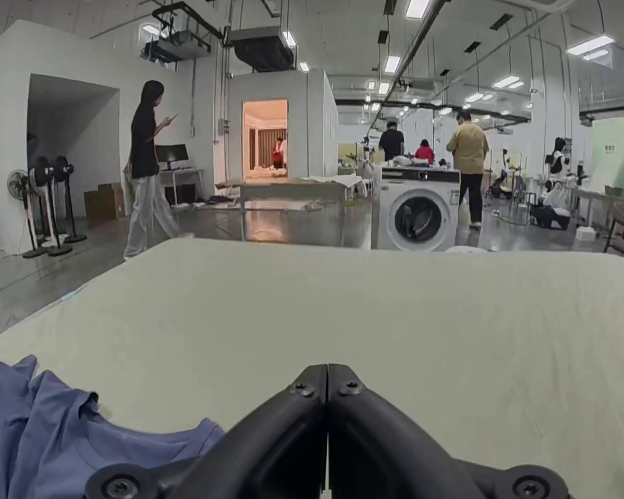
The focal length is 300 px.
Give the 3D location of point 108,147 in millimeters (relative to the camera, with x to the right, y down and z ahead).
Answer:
(-3709, -1804, 4326)

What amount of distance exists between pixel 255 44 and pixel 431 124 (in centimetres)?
513.4

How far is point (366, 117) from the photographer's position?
7571 millimetres

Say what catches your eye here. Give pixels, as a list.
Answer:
- blue short-sleeved shirt (40, 449)

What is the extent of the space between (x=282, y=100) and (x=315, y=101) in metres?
0.782

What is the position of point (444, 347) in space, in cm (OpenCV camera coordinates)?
(22.7, 17.1, 46.1)

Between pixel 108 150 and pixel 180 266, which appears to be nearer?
pixel 180 266

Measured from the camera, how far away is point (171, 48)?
15.073 ft

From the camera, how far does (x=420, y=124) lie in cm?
731.0

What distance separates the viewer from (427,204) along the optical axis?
2113mm

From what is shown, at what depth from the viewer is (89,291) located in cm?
61.9

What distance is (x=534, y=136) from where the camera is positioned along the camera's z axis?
5511 mm

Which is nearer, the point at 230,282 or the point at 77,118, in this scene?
the point at 230,282

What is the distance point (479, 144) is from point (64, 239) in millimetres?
6047

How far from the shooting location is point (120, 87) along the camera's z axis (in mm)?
4022

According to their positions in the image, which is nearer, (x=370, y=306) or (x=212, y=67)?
(x=370, y=306)

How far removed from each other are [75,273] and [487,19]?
10.012 meters

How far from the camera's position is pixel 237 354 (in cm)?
45.3
